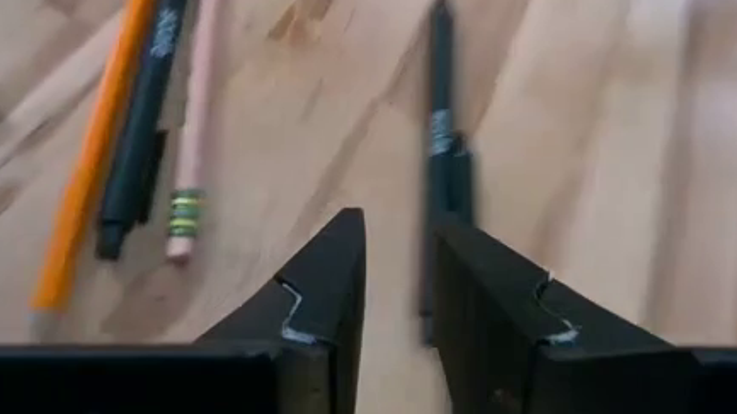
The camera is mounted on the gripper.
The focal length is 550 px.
**Is there more horizontal room between the orange pen @ 114,111 and the left edge of the photo than between it and the right edge?
(A) yes (B) no**
B

**In this photo, which edge of the pale pencil @ 206,60 faces toward the black pen @ 439,126: right or left?
(A) right (B) left**
A

**Gripper's trailing side when heading for the pale pencil @ 206,60, camera view: right or left?
(A) left (B) right**
B

**Would the dark pen @ 155,60 survive a crop that discards the right half of the image?
(A) yes (B) no**
A

